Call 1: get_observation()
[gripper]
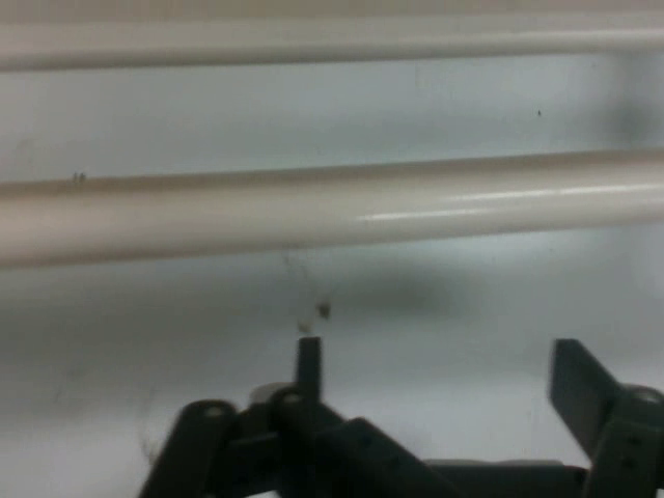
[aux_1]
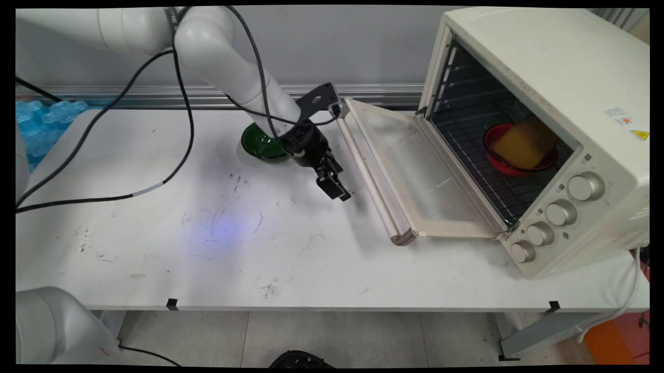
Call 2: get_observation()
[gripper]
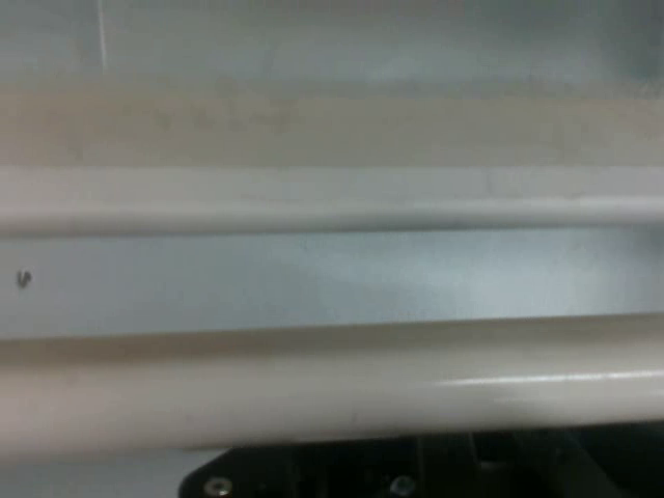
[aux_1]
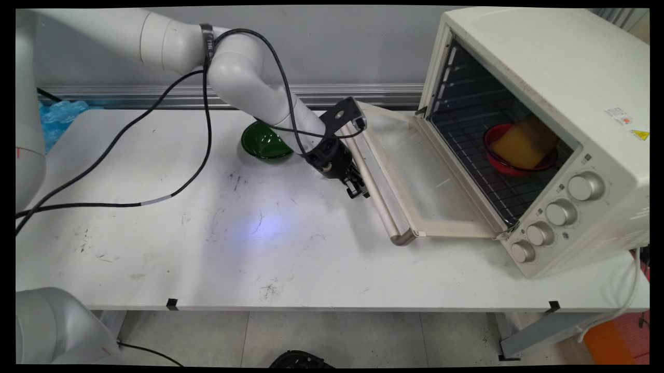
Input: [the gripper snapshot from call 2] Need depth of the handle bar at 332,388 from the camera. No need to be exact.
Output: 12 centimetres
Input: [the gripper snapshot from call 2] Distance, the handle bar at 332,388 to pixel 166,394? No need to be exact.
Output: 3 centimetres
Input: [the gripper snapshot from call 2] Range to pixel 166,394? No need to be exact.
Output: 11 centimetres
